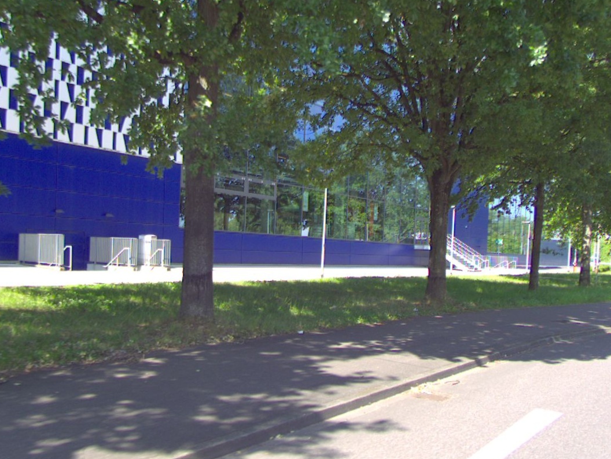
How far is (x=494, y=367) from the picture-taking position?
879 centimetres

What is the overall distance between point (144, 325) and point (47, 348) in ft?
7.38

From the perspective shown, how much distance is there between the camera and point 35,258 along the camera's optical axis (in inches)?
781

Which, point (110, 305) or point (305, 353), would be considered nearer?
point (305, 353)

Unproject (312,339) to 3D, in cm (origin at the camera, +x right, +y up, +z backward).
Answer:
(11, -180, -982)

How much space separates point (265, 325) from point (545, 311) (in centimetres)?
985

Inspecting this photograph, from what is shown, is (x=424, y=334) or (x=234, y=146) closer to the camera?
(x=234, y=146)

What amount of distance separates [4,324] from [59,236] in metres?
14.5

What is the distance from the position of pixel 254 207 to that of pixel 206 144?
3704cm

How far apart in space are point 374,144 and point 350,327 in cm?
953

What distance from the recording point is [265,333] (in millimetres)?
9921

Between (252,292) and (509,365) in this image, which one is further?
(252,292)

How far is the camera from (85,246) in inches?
908

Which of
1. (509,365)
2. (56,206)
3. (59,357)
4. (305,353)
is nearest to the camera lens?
(59,357)

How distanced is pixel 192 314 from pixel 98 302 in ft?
11.5

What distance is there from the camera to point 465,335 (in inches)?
455

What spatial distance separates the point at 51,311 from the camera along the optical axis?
1056 centimetres

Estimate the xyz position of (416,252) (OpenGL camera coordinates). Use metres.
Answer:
(8.93, -1.91, -48.94)

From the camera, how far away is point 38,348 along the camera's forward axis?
22.8 ft

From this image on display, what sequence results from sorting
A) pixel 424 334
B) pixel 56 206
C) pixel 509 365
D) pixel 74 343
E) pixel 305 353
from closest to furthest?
pixel 74 343, pixel 305 353, pixel 509 365, pixel 424 334, pixel 56 206

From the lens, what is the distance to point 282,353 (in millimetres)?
8277

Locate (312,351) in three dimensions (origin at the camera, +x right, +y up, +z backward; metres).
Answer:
(0.10, -1.75, -8.58)

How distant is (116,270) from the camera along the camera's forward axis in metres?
21.8
